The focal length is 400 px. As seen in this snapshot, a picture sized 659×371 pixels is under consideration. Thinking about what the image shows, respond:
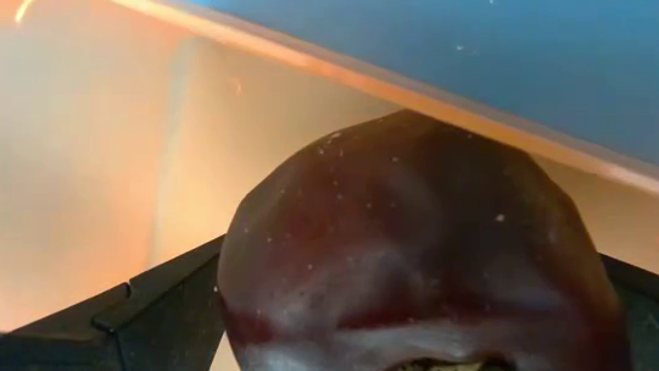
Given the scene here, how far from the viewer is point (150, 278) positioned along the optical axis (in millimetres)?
76

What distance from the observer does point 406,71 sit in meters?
0.114

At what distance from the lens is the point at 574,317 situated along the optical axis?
61mm

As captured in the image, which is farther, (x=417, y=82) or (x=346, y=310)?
(x=417, y=82)

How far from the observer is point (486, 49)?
0.342 feet

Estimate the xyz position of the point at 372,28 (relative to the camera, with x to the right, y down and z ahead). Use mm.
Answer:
(12, -44, 110)

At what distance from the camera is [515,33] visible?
100 mm

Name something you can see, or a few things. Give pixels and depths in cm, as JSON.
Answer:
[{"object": "red fruit", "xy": [422, 264], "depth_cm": 6.2}]

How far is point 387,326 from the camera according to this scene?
6.2cm

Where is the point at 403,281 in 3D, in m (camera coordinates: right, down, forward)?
(0.012, 0.015, 0.062)

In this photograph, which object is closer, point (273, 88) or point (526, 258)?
point (526, 258)

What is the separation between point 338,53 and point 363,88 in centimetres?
1.3

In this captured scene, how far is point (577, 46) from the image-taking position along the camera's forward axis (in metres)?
0.097

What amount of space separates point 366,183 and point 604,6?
0.247ft

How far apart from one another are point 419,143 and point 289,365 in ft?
0.153

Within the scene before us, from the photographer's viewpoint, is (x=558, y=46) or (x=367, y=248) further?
(x=558, y=46)

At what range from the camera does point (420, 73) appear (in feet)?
0.372

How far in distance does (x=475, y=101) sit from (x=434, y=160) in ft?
0.169
